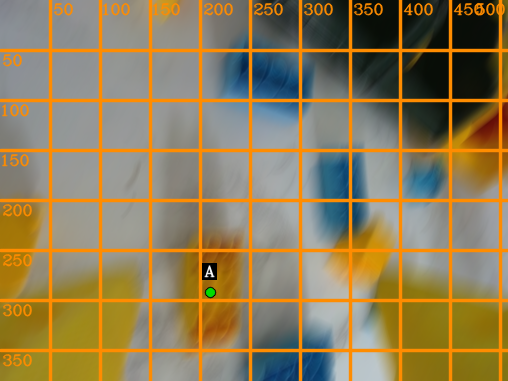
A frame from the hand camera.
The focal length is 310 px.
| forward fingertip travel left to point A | 6.1cm |
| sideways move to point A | Left 2.7cm |
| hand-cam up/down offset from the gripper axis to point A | Down 7.1cm |
